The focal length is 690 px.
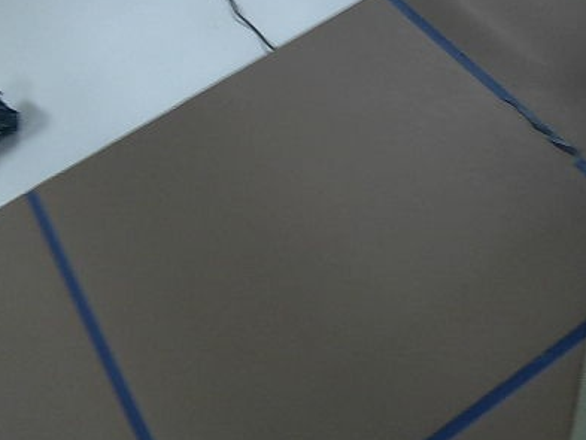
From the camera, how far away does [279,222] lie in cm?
59.2

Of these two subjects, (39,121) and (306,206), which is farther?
(39,121)

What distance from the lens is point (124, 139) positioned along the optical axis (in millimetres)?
672

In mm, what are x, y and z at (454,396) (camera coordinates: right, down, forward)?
(115, 126, 493)

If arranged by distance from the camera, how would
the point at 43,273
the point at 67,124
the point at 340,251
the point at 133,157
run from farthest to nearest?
the point at 67,124 → the point at 133,157 → the point at 43,273 → the point at 340,251

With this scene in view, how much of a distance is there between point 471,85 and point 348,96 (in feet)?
0.375

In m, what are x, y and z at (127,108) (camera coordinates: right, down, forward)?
(-0.195, -0.132, 0.828)

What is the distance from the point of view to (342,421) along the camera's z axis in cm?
49.9

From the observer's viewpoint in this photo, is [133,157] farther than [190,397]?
Yes

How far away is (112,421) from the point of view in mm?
532

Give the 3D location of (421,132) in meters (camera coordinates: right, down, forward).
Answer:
(0.114, -0.078, 0.612)

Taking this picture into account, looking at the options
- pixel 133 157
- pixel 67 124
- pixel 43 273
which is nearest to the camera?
pixel 43 273

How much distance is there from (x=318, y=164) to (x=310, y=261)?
0.096 metres

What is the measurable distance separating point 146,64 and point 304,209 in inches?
14.75

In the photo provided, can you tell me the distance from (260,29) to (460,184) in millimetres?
394

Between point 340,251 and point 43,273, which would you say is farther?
point 43,273

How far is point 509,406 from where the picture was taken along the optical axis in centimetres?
48.2

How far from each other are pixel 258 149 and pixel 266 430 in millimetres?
253

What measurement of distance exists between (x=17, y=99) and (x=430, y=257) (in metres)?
0.579

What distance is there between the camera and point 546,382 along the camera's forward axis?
1.592ft

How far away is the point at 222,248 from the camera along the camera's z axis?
1.937 feet

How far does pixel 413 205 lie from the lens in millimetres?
576

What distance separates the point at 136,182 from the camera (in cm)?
64.2
